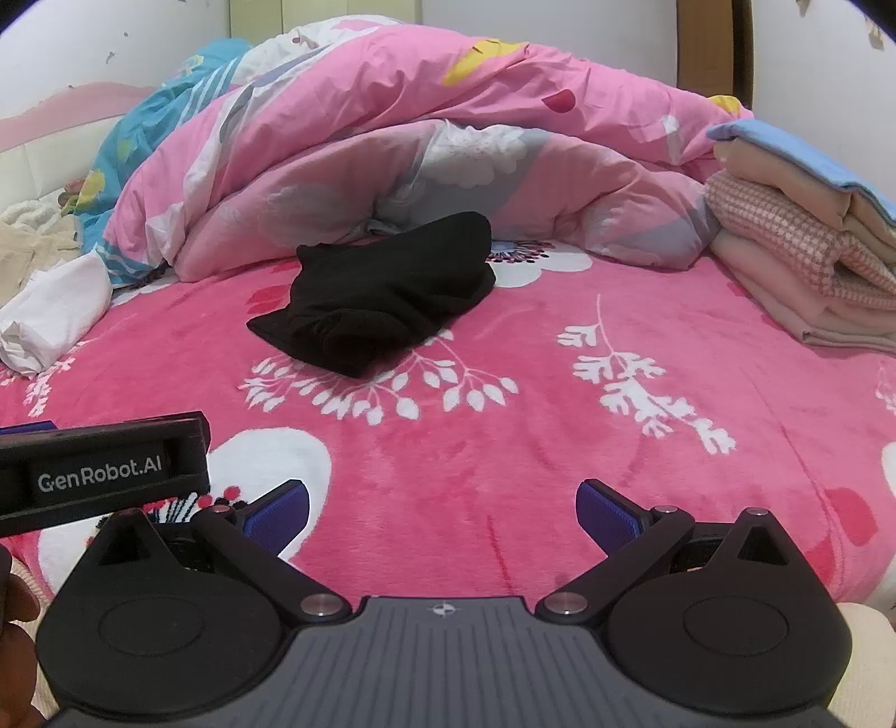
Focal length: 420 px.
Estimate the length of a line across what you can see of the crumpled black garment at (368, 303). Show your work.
True size ≈ 25.2 cm
Endpoints: (248, 328), (495, 277)
Apparent size = sqrt((495 - 248)^2 + (328 - 277)^2) = 252 px
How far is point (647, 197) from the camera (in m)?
0.442
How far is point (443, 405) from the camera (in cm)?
26.5
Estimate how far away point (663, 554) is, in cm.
6.5
